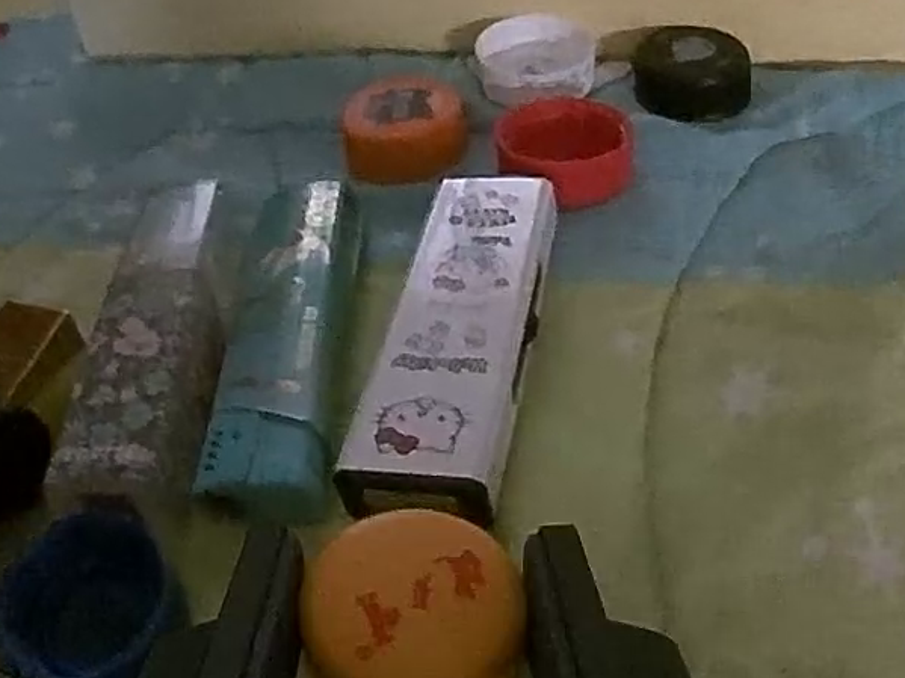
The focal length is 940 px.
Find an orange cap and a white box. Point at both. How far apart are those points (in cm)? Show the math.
Orange cap: pixel (416, 610), depth ≈ 11.3 cm
White box: pixel (432, 426), depth ≈ 14.9 cm
Gap across the image ≈ 1.9 cm
Depth gap = 14.9 − 11.3 = 3.6 cm
Straight-line distance = √(gap across the image² + depth gap²) = √(1.9² + 3.6²) = 4.1 cm
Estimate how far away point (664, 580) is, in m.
0.135
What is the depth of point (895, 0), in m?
0.207
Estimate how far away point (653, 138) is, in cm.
21.4
